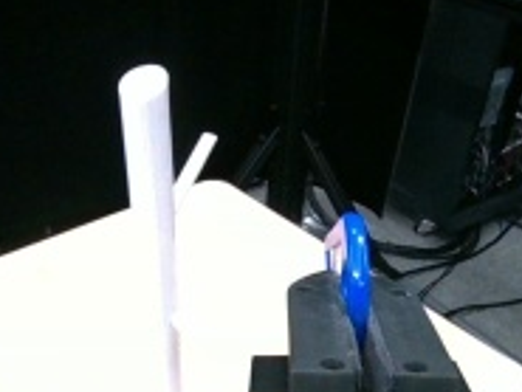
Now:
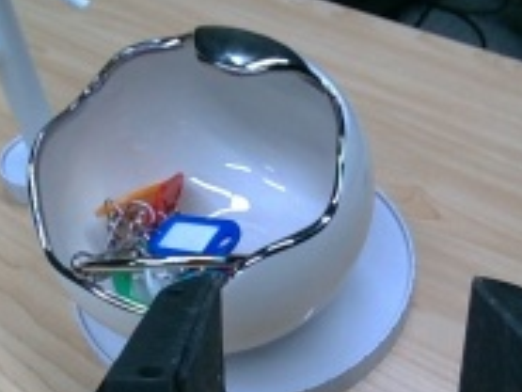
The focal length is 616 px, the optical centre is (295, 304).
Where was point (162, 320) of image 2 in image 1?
on the gripper
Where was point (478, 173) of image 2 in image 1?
out of view
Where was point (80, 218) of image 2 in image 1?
out of view
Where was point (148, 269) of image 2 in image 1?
out of view
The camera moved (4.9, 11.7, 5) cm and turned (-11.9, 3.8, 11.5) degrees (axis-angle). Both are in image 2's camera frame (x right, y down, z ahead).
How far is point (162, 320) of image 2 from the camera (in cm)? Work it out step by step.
Same point in image 1: it moves with the camera, so can't triangulate
Depth by eye ≈ 9.2 cm
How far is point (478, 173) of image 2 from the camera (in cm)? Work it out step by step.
Same point in image 1: out of view, so can't triangulate
Depth by eye ≈ 35.6 cm
